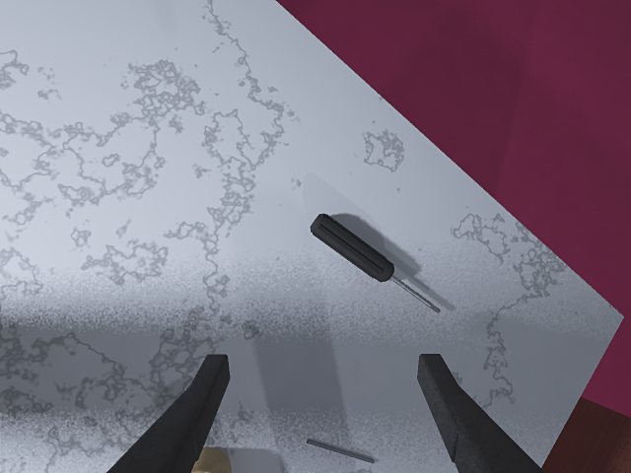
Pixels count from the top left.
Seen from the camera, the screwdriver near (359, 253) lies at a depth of 23.7 cm.
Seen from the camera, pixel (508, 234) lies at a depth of 28.5 cm.
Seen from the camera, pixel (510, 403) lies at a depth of 26.9 cm.
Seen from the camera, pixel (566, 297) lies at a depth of 28.9 cm.
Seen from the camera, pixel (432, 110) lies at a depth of 105.8 cm.
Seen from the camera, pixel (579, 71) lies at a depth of 118.6 cm.
